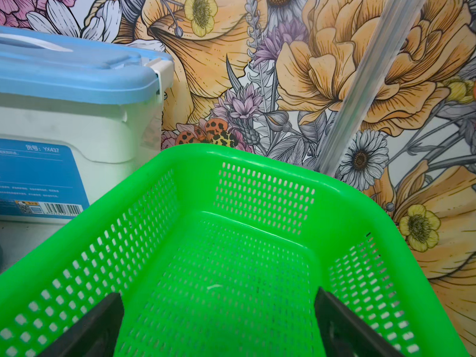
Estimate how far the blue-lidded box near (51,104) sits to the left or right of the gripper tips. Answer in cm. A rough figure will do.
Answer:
14 to the left
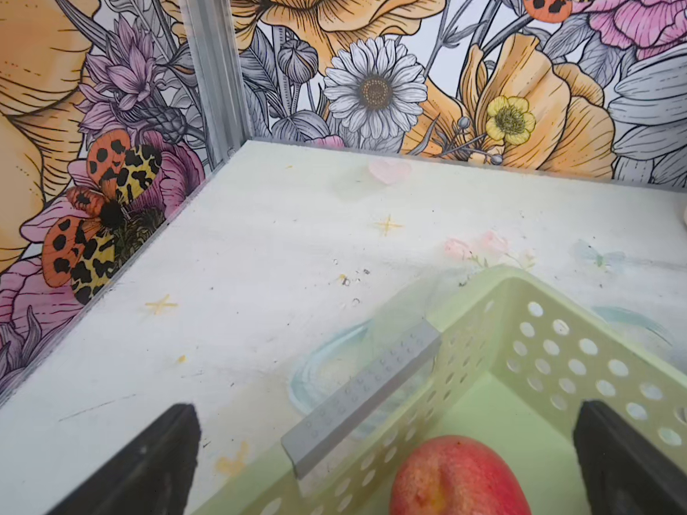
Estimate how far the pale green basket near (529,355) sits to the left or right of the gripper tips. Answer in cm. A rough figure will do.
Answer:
8 to the right
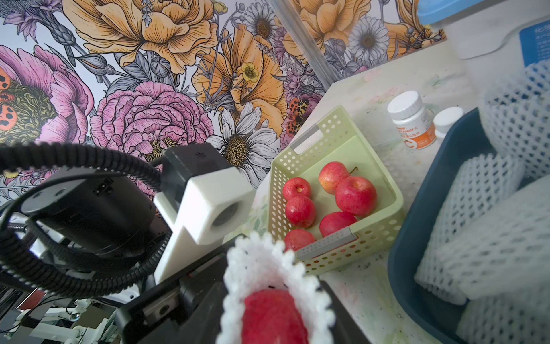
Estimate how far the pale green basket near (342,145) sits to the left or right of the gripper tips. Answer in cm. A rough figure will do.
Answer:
17 to the right
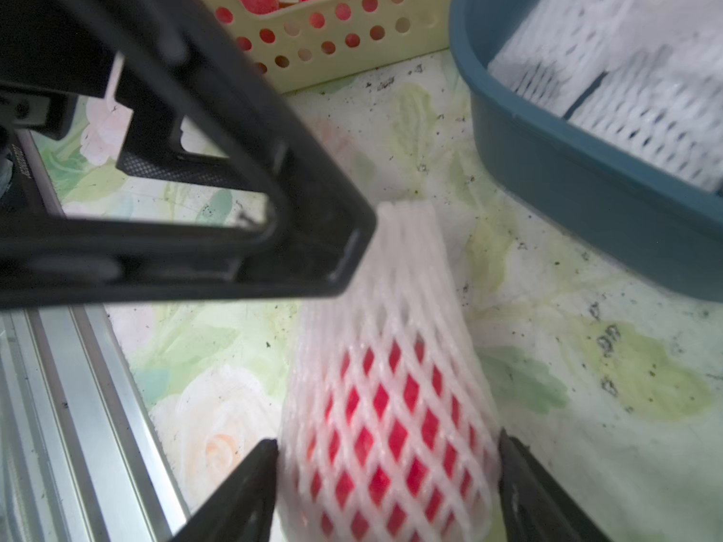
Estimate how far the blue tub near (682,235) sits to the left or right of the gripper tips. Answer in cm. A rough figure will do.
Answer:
8 to the right
